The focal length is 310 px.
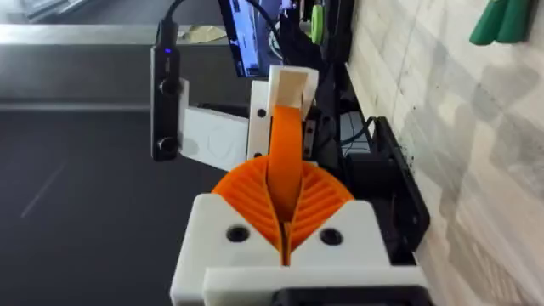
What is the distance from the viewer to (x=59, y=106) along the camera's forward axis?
130.18 inches

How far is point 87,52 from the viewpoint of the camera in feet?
9.991

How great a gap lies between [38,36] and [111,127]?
118.0cm

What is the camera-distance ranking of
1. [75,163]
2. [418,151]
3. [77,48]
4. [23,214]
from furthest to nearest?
[77,48] → [75,163] → [23,214] → [418,151]

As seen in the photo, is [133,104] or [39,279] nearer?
[39,279]

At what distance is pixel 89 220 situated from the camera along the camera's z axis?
92.23 inches

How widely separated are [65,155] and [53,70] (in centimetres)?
96.1

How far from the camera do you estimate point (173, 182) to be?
261.7cm

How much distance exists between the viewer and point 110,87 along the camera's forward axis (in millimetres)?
3230

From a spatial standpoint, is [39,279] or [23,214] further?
[23,214]

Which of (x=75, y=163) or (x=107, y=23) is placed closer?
(x=75, y=163)

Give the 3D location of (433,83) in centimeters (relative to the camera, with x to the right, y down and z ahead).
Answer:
(17.1, -7.0, 33.6)

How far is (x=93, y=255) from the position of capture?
2.132 metres

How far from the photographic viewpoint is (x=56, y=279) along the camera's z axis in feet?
6.637

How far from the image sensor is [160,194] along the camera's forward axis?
8.252ft

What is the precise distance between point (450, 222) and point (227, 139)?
233 mm

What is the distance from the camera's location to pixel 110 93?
3262 mm

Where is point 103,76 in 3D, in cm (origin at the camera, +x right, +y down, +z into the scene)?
(-175.3, -72.5, 316.7)

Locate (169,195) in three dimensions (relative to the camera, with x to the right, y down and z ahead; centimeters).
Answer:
(-85.3, 38.8, 251.0)

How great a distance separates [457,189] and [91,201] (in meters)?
2.750

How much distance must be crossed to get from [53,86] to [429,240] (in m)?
3.856

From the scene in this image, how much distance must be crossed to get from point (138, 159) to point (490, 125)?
9.578 ft

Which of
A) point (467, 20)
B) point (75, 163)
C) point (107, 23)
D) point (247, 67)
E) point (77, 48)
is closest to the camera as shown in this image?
point (467, 20)
